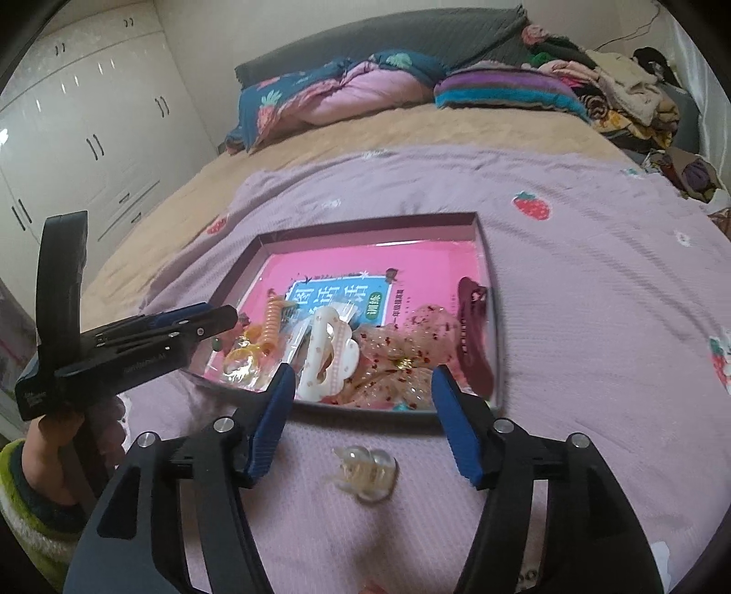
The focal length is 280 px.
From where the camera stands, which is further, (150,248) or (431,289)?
(150,248)

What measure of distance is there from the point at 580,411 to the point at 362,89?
1276 mm

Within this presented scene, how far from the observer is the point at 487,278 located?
0.787ft

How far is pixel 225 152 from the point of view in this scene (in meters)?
1.481

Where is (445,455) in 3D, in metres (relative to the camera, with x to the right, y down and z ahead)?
(0.057, 0.108, 0.167)

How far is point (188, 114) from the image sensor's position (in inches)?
73.62

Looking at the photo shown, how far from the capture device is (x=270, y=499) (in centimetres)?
16.9

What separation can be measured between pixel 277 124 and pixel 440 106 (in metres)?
0.717

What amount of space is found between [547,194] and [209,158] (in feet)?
9.617

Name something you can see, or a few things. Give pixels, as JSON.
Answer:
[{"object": "clear clip", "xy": [366, 473]}]

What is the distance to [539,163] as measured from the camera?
40.5 centimetres

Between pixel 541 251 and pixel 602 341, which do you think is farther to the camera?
pixel 541 251

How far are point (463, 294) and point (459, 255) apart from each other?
85mm

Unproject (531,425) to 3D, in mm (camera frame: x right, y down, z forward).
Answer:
(121, 90, 161)

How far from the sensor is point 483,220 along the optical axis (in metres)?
0.327

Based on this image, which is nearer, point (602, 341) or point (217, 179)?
point (602, 341)

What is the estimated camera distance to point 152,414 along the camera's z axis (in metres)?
0.246

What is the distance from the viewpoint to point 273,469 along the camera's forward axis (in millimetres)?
187
